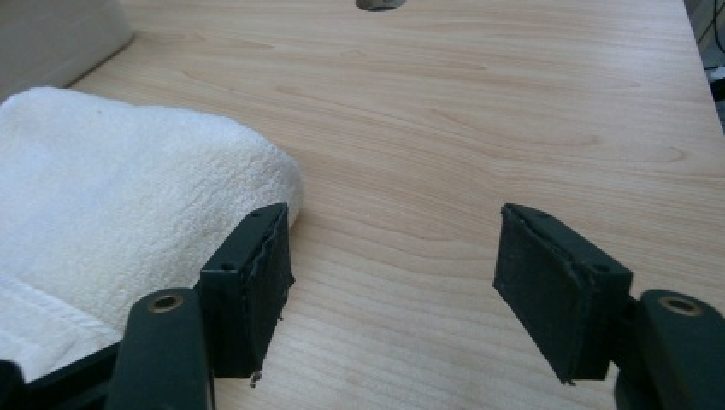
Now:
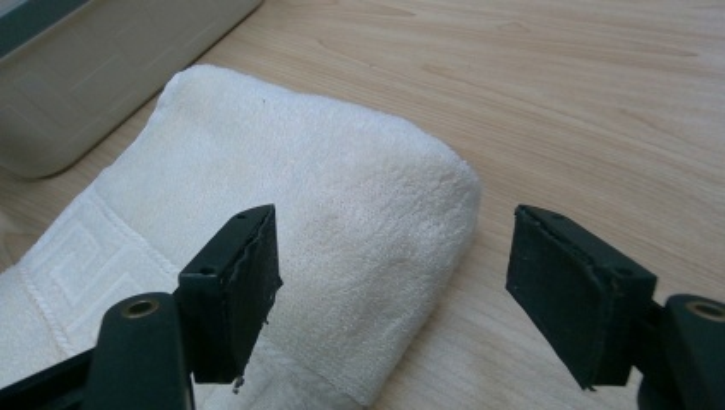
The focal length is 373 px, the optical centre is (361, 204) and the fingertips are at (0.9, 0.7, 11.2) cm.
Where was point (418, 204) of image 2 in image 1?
[231, 181]
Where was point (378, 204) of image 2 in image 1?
[192, 182]
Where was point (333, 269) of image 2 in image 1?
[145, 239]
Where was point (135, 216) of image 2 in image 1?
out of view
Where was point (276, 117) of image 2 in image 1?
[110, 124]
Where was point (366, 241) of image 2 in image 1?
[179, 214]
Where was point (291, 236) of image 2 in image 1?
[106, 216]
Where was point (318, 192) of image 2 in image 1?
[138, 178]
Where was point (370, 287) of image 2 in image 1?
[182, 253]
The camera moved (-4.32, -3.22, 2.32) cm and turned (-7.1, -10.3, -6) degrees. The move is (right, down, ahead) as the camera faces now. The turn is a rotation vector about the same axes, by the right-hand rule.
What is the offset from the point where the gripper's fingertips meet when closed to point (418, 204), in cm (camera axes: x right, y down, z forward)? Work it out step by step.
In image 1: (231, 181)
Lens distortion: small
With the camera's turn undone = (231, 181) rotated by (7.1, 10.3, 6) degrees = (306, 126)
Disparity in x = 306 - 418 = -112 px
Pixels from centre = 306 - 361 = -55 px
Depth = (focal length * move right - pixels from centre * move ahead) / disparity = (373 * (-4.32) - (-55) * 2.32) / (-112) = (-1611.36 - (-127.6)) / (-112) = -1483.76 / (-112) = 13.2 cm
Right of the camera = (x - centre x) * depth / focal length = (418 - 361) * 13.2 / 373 = 2.0 cm
Down from the camera = (y - centre y) * depth / focal length = (204 - 204) * 13.2 / 373 = 0.0 cm
Offset = (right, down, depth) - fingertips = (2.0, 0.0, 13.2) - (0.9, 0.7, 11.2) = (1.1, -0.7, 2.0) cm
Would the fingertips close on that exact spot? no
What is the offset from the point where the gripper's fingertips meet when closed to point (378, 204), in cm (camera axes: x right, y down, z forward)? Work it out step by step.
In image 1: (192, 182)
Lens distortion: small
With the camera's turn undone = (192, 182) rotated by (7.1, 10.3, 6) degrees = (271, 124)
Disparity in x = 271 - 378 = -107 px
Pixels from centre = 271 - 361 = -90 px
Depth = (focal length * move right - pixels from centre * move ahead) / disparity = (373 * (-4.32) - (-90) * 2.32) / (-107) = (-1611.36 - (-208.8)) / (-107) = -1402.56 / (-107) = 13.1 cm
Right of the camera = (x - centre x) * depth / focal length = (378 - 361) * 13.1 / 373 = 0.6 cm
Down from the camera = (y - centre y) * depth / focal length = (204 - 204) * 13.1 / 373 = 0.0 cm
Offset = (right, down, depth) - fingertips = (0.6, 0.0, 13.1) - (0.9, 0.7, 11.2) = (-0.3, -0.7, 1.9) cm
Would the fingertips close on that exact spot? no
